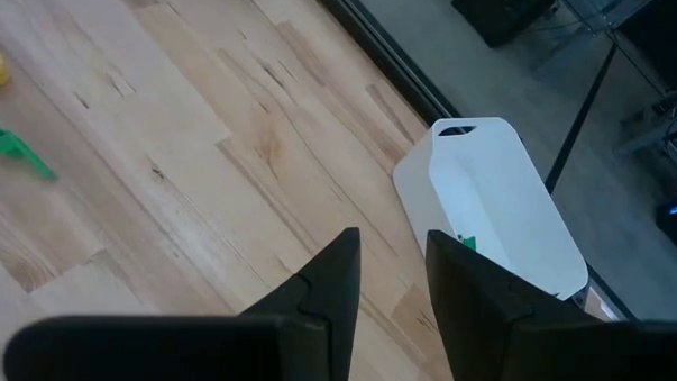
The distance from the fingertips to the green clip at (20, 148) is 26 cm.
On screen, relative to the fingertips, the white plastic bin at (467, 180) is higher.
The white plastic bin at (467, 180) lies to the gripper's right.
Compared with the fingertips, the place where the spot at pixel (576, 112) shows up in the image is higher.
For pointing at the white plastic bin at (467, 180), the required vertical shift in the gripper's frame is down.
